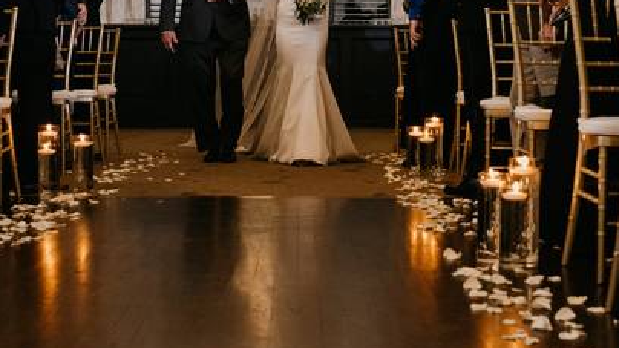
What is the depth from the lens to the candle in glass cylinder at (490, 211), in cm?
407.0
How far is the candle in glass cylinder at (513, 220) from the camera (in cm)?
382.4
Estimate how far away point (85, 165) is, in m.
6.203
